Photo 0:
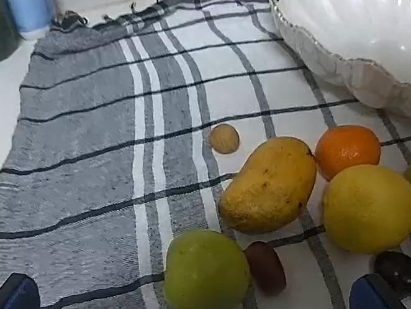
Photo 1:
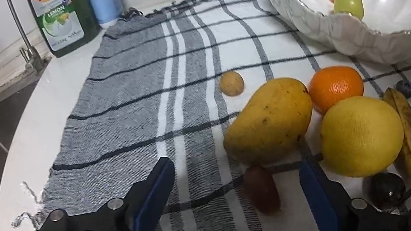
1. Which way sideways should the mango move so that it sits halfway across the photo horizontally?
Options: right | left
left
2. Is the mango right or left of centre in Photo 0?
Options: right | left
right
